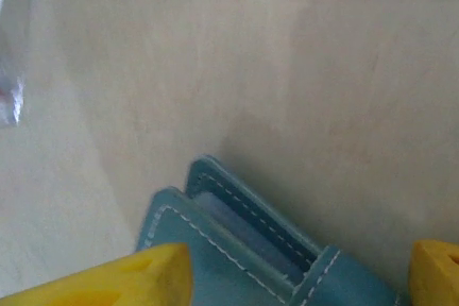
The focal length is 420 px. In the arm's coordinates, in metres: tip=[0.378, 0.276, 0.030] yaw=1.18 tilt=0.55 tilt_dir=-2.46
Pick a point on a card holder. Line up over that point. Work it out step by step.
Card holder: pixel (279, 298)
Where the gripper would land: (299, 265)
Error right in the image: about -0.002 m
Error up in the image: about -0.006 m
Image right, in the arm's axes = (cos(yaw), sin(yaw)) = (cos(1.18), sin(1.18)) = (0.381, 0.925)
Image up, in the arm's axes = (-sin(yaw), cos(yaw)) = (-0.925, 0.381)
Move = error right * image right + error up * image up = -0.002 * (0.381, 0.925) + (-0.006) * (-0.925, 0.381) = (0.005, -0.004) m
Target = tip + move = (0.378, 0.276) + (0.005, -0.004) = (0.383, 0.272) m
Length of the move = sqrt(0.005^2 + (-0.004)^2) = 0.006 m
Lined up before moving (within 0.02 m)? 0.006 < 0.02, so yes
